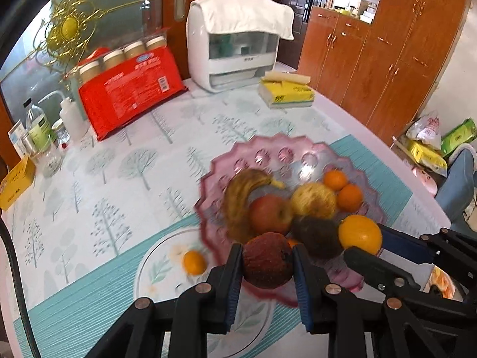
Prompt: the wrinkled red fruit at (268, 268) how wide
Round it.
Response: Something like 1 inch.

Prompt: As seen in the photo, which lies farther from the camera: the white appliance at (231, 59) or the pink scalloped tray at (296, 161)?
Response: The white appliance lies farther out.

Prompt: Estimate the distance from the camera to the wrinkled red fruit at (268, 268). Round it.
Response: Somewhere near 4 inches.

